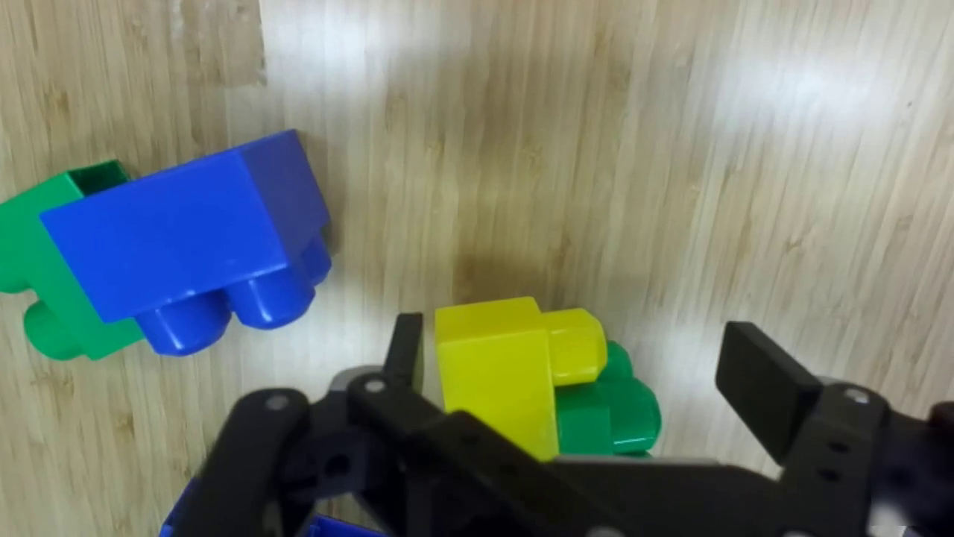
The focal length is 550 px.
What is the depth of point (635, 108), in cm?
21.1
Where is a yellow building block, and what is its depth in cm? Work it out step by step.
Position in the image: (515, 349)
Edges: (435, 318), (562, 385)
Size in the image = √((562 − 435)² + (385 − 318)²) = 144 px
Physical size ≈ 4.6 cm
Distance = focal length × physical size / size in the image = 550 × 4.6 / 144 = 17.6 cm
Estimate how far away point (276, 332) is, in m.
0.235
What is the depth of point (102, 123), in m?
0.206
